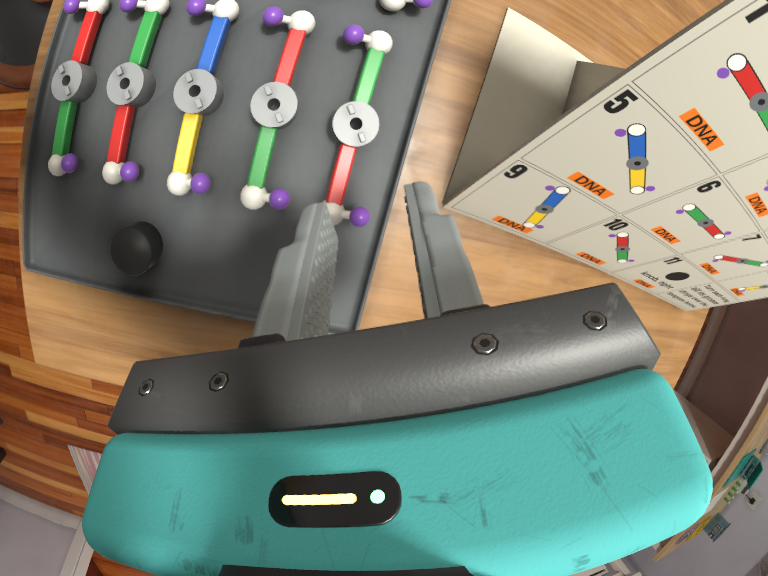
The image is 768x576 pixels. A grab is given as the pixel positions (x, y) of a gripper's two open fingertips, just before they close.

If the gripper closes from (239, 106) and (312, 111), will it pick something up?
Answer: Yes

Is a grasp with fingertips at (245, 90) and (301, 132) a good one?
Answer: Yes

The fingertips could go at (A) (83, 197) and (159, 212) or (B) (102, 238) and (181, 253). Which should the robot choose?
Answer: B

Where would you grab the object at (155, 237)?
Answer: [[123, 212], [157, 278]]

